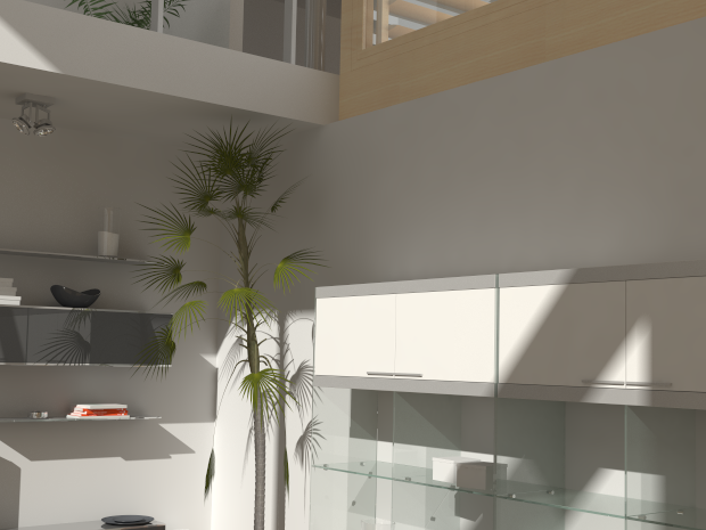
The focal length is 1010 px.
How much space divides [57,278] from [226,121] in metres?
1.32

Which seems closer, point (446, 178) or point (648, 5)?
point (648, 5)

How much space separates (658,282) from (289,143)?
2990 mm

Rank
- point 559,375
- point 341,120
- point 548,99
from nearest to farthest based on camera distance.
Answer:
point 559,375 → point 548,99 → point 341,120

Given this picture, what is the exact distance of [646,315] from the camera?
132 inches

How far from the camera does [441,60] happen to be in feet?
16.4

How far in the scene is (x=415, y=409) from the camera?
4404 mm

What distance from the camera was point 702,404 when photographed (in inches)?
124

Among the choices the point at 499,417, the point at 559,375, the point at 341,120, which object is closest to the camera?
the point at 559,375

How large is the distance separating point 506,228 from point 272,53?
743 cm

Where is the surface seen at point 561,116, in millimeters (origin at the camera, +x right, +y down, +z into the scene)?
(877, -621, 4229)

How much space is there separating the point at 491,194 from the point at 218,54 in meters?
1.67

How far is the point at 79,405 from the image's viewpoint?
18.5 ft

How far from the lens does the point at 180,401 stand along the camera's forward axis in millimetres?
6179

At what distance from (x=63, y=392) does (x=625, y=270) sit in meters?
3.53

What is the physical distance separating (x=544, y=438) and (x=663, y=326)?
90 cm

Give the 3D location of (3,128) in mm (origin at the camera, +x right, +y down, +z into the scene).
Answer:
(-1927, -754, 5623)

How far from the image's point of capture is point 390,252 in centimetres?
506

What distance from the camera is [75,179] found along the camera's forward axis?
19.2 feet

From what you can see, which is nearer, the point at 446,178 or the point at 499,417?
the point at 499,417

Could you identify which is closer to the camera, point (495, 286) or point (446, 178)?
point (495, 286)

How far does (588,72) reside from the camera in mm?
4133

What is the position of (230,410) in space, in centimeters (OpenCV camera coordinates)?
(-75, 89, 617)
